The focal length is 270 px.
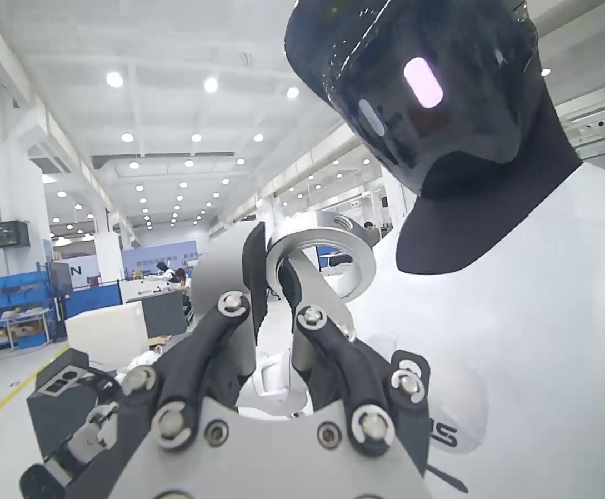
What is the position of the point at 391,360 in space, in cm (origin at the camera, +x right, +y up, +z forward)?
(6.7, -8.4, 20.6)

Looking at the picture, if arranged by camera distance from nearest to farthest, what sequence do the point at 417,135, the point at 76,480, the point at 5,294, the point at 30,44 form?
1. the point at 417,135
2. the point at 76,480
3. the point at 30,44
4. the point at 5,294

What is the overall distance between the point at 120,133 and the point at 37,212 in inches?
108.89

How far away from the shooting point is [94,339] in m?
0.95

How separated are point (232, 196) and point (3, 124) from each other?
18.113ft

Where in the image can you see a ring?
(363, 269)

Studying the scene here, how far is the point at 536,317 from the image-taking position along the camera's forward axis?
0.513 ft

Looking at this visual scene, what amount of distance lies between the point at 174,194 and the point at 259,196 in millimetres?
2621

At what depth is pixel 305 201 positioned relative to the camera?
8522mm

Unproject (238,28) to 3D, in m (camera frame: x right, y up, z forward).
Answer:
(-1.096, 3.833, 4.339)

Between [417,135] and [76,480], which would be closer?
[417,135]

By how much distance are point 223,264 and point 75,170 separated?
26.721 feet

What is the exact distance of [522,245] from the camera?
0.610 ft

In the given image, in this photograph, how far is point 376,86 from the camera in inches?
8.49

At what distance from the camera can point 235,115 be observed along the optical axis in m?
6.33

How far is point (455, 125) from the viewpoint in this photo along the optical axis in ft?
0.70

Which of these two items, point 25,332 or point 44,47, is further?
point 25,332

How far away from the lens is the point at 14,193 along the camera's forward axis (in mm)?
4101
